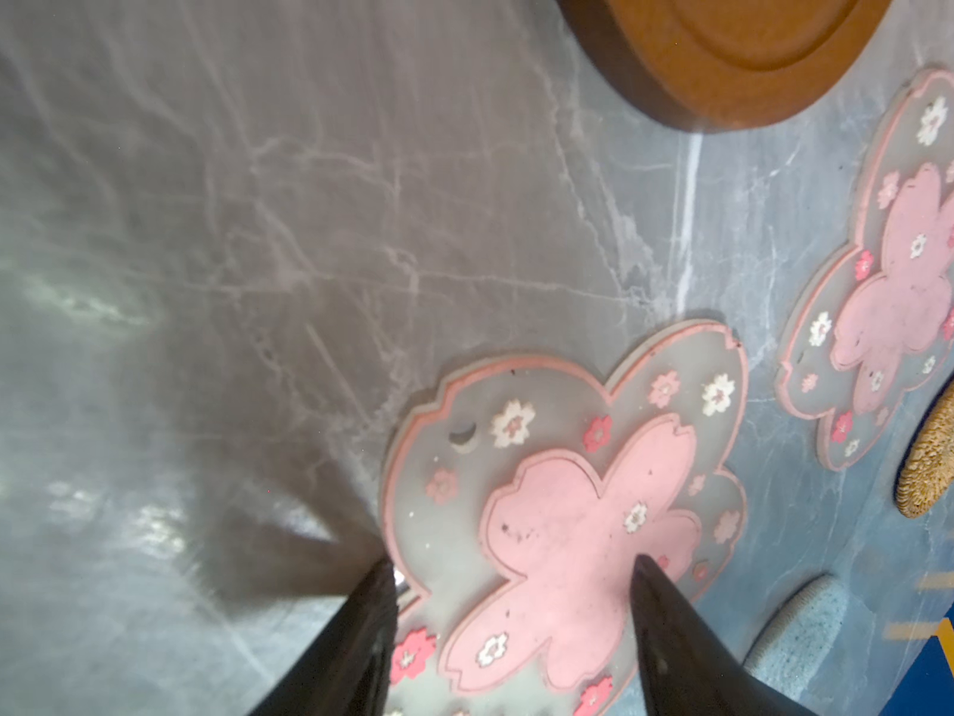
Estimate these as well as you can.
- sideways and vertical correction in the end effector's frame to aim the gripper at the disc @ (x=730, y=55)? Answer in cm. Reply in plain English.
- To center the disc @ (x=730, y=55) on the tool axis, the gripper moves 4.6 centimeters to the right and 10.2 centimeters up.
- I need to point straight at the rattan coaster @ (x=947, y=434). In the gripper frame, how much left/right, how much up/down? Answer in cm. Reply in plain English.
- The in-plane displacement from the gripper axis to the rattan coaster @ (x=947, y=434) amounts to 26.9 centimeters to the right and 6.6 centimeters down.
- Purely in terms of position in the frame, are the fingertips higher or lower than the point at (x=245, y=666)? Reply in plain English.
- The fingertips are higher in the frame.
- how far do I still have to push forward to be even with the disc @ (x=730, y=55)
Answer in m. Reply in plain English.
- The approach-axis offset between the TCP and the disc @ (x=730, y=55) is 0.038 meters.
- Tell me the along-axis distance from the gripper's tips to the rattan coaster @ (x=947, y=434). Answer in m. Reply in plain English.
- The along-axis distance from the fingertips to the rattan coaster @ (x=947, y=434) works out to 0.135 meters.
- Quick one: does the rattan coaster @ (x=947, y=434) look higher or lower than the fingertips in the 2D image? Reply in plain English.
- The rattan coaster @ (x=947, y=434) is higher in the 2D image.
